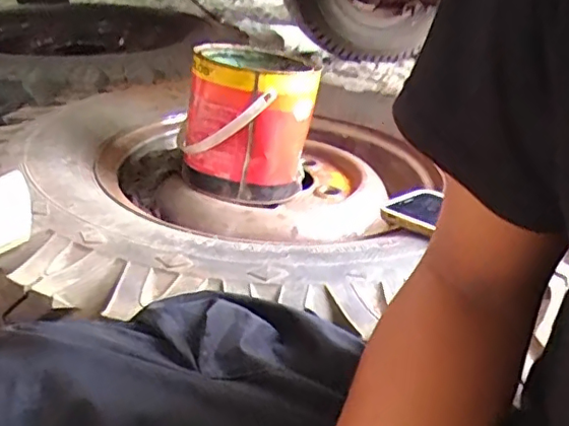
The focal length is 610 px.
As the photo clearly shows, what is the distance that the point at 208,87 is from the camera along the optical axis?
0.662 meters

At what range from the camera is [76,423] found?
0.365m

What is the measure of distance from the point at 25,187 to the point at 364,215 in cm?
37.1

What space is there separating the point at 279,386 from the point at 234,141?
336 mm

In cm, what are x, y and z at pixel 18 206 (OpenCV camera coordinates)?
(-25.5, -0.6, 58.1)

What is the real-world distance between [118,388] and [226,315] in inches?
3.51

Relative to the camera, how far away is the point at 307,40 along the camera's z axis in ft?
7.224

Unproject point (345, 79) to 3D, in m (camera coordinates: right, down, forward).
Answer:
(0.198, -0.431, 1.968)

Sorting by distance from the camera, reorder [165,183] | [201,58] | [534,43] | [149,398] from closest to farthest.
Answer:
[534,43] → [149,398] → [201,58] → [165,183]

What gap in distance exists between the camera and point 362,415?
34.4 cm

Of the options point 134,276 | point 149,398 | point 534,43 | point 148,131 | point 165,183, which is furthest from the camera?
point 148,131

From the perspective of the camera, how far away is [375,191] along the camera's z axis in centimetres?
75.6

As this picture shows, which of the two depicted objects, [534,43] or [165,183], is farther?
[165,183]

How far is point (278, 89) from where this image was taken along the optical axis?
0.635m

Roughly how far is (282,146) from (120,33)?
64.4cm

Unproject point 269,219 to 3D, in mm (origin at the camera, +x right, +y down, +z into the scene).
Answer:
(-16, 7, 680)

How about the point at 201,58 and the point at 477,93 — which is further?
the point at 201,58

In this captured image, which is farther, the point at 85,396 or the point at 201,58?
the point at 201,58

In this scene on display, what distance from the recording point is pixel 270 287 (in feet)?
1.635

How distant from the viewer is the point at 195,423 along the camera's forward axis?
0.370 m

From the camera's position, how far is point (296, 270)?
0.516 meters

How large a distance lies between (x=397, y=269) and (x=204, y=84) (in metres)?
0.297
